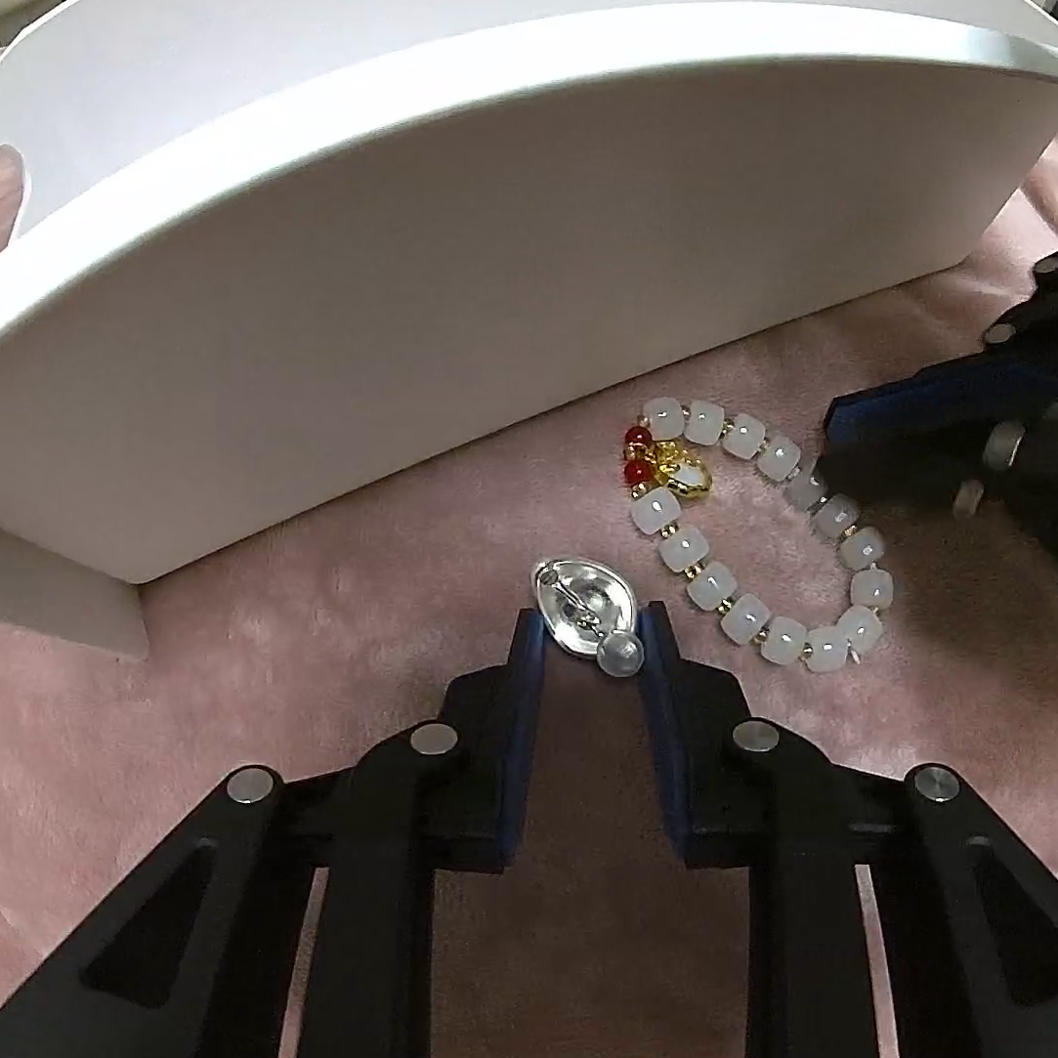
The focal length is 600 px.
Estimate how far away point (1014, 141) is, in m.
0.11
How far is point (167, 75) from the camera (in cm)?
13.3
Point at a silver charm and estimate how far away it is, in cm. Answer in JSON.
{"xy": [588, 606], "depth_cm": 12.9}
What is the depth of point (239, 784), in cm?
6.4
